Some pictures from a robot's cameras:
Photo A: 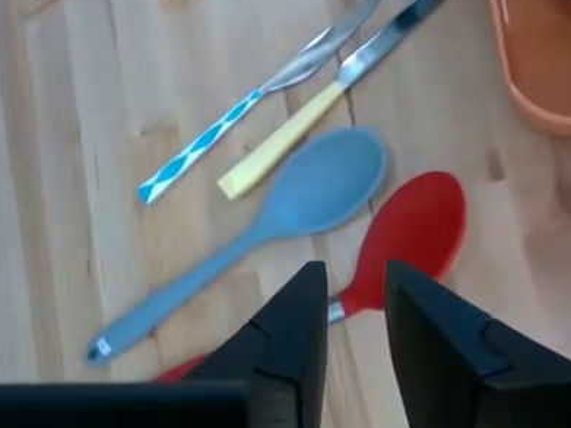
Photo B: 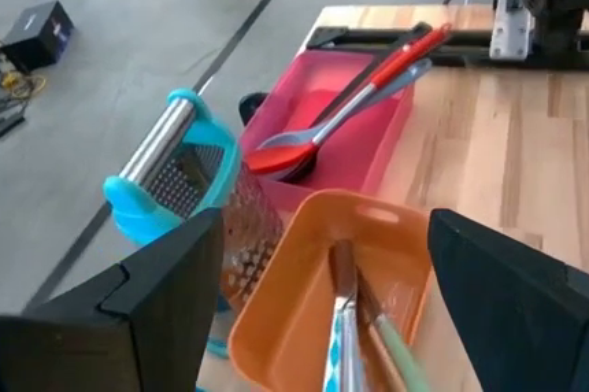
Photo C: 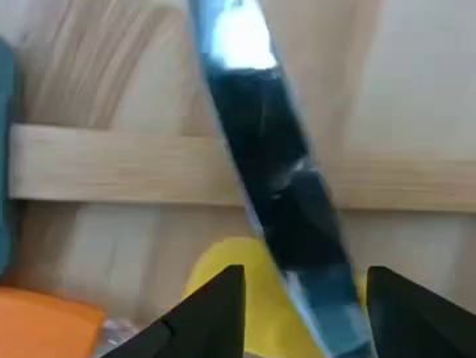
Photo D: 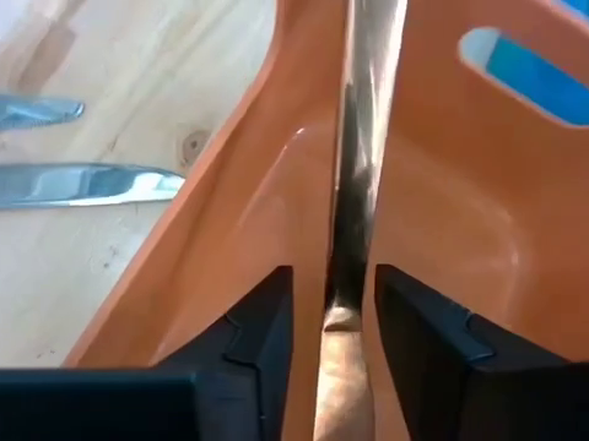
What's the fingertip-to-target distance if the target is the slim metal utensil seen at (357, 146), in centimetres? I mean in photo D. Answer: about 3.8 centimeters
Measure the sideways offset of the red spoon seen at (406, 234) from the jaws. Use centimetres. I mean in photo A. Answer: right by 4.1 centimeters
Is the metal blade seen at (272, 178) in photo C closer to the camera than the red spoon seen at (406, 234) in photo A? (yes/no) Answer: yes
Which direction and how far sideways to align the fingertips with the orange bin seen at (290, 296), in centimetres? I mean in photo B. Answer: left by 0.8 centimeters
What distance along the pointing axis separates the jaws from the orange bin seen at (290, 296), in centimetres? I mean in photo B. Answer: about 28.0 centimeters
